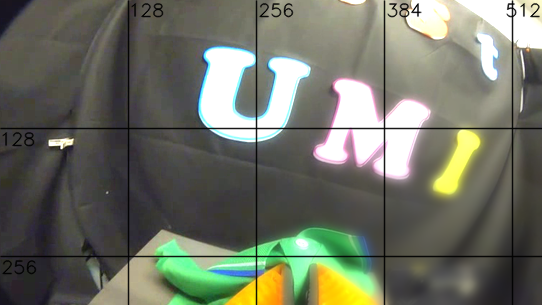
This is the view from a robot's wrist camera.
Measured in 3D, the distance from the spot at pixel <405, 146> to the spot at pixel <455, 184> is 34.9 centimetres.
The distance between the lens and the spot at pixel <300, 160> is 74.1 centimetres.
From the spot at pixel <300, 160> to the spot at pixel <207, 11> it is 65.7 centimetres.
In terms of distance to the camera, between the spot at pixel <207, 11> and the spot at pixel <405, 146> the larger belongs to the spot at pixel <405, 146>.
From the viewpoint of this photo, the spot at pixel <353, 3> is 62.6 centimetres away.
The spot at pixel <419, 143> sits 73.1 centimetres from the camera.
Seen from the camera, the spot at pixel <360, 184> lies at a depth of 75.9 centimetres.
